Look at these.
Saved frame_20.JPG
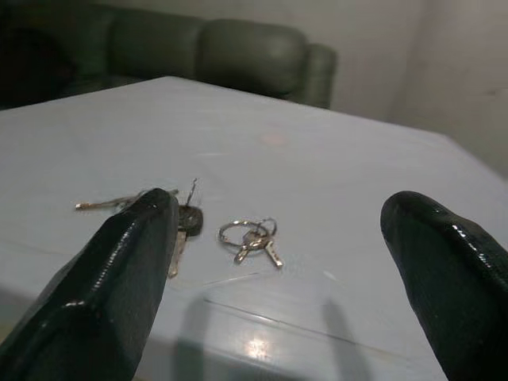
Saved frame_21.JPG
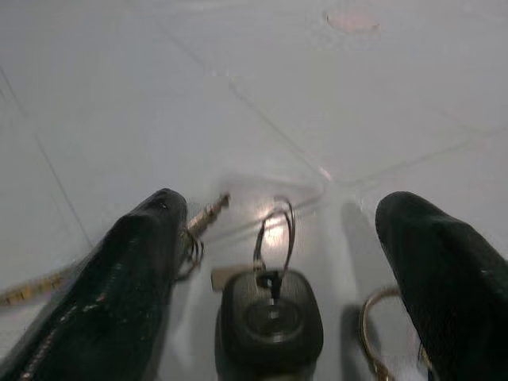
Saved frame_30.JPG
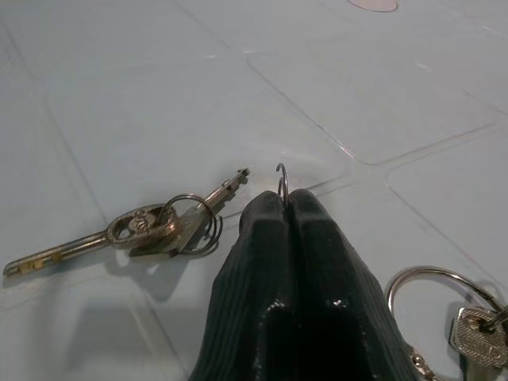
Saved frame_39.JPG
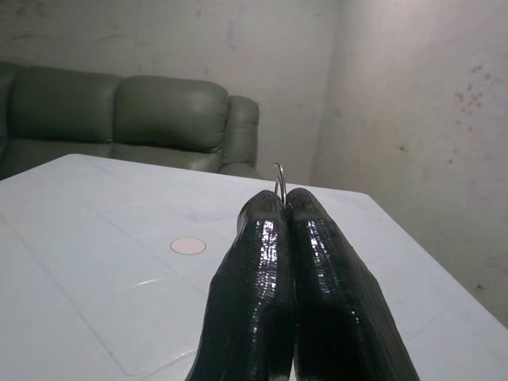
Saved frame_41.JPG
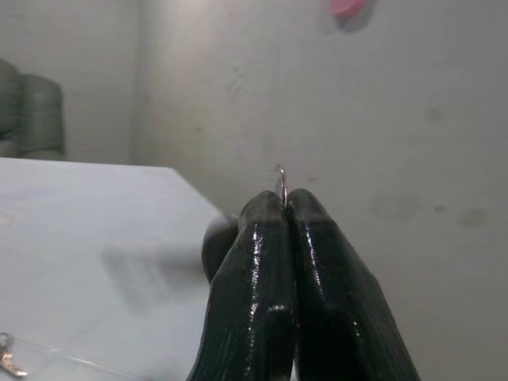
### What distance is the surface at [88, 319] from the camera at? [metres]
0.330 m

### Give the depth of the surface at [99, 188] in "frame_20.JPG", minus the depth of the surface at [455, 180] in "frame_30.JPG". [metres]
0.153 m

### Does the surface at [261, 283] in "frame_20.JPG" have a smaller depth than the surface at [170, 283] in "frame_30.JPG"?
no

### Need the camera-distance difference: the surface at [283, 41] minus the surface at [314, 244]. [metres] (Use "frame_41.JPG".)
0.709 m

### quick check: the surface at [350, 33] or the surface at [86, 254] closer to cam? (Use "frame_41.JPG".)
the surface at [86, 254]

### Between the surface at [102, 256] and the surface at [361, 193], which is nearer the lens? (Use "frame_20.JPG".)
the surface at [102, 256]

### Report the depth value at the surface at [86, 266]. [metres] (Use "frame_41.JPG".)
0.417 m

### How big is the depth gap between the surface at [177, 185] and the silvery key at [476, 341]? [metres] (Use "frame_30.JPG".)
0.030 m

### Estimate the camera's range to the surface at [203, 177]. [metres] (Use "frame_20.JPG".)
0.366 m

